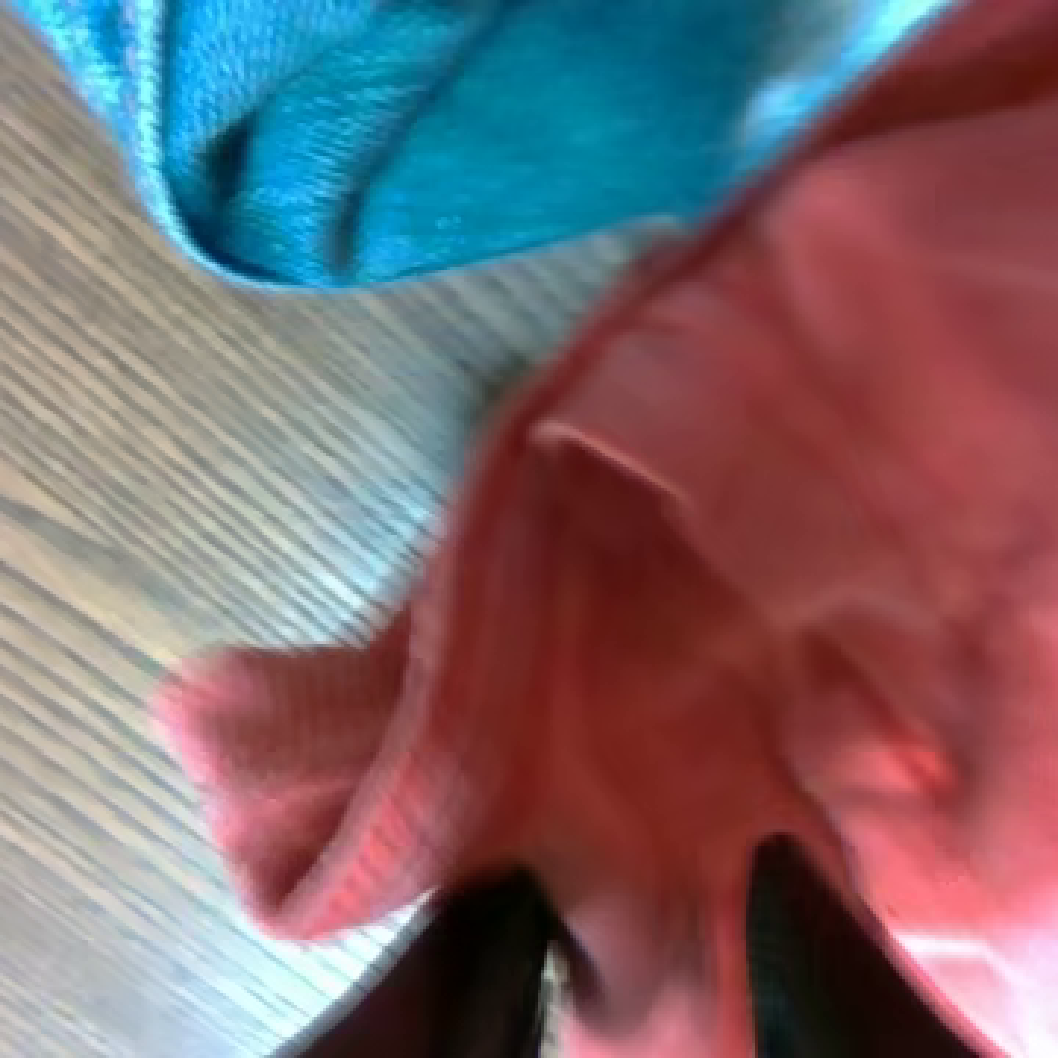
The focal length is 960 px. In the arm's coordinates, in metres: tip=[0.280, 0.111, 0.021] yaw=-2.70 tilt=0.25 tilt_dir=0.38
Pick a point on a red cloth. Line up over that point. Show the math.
Red cloth: at (1015, 559)
Going straight down, the gripper lands at: (684, 766)
Error right in the picture ~ 0.033 m
Error up in the picture ~ 0.026 m
Picture right, in the arm's axes = (cos(yaw), sin(yaw)) = (cos(-2.70), sin(-2.70)) = (-0.904, -0.427)
Picture up, in the arm's axes = (-sin(yaw), cos(yaw)) = (0.427, -0.904)
Move = error right * picture right + error up * picture up = 0.033 * (-0.904, -0.427) + 0.026 * (0.427, -0.904) = (-0.019, -0.038) m
Target = tip + move = (0.280, 0.111) + (-0.019, -0.038) = (0.261, 0.073) m
Distance to move = sqrt((-0.019)**2 + (-0.038)**2) = 0.042 m
Lined up already (within 0.02 m)? 0.042 >= 0.02, so no
